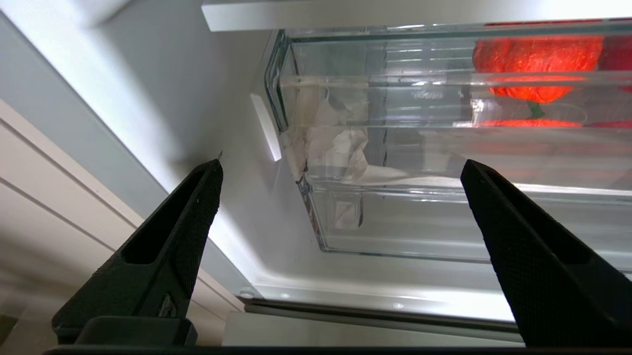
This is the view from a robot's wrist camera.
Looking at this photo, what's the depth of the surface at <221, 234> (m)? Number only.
0.162
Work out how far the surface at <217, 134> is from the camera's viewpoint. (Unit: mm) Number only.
130
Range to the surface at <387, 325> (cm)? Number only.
23.7
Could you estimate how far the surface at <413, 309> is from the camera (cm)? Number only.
23.1
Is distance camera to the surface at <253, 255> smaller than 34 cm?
yes
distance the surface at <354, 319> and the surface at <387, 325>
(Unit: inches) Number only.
1.0
